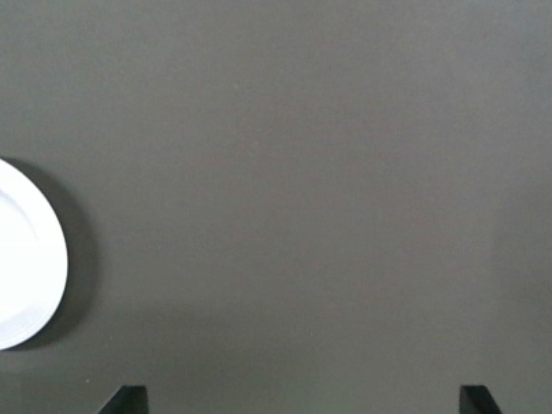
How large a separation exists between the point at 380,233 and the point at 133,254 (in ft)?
0.878

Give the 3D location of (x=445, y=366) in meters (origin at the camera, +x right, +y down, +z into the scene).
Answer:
(0.187, 0.176, 0.565)

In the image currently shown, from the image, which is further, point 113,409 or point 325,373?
point 325,373

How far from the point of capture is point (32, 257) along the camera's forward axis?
0.592m

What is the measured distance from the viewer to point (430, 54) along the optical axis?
20.32 inches

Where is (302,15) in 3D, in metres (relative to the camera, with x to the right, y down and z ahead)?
(0.027, -0.189, 0.527)

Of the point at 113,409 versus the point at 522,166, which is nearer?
the point at 113,409

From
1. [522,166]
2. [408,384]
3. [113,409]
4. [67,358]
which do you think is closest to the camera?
[113,409]

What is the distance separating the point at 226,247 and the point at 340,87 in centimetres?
20.7

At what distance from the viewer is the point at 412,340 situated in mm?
566

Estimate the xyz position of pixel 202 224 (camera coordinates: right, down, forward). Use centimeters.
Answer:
(-7.7, 1.8, 57.6)

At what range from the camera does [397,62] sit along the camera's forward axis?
0.522 metres

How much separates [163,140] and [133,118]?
3.8cm

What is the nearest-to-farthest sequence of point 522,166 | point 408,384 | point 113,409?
point 113,409
point 522,166
point 408,384

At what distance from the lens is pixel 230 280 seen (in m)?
0.583

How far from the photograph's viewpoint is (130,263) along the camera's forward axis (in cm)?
59.5

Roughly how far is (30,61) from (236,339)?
36.2 centimetres

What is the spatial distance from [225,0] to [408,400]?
46.7 centimetres

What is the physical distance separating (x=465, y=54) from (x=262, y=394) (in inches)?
16.74

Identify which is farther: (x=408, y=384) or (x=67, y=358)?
(x=67, y=358)

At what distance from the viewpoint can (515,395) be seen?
559mm

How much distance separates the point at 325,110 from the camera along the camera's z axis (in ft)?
1.769

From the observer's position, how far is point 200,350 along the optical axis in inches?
23.65
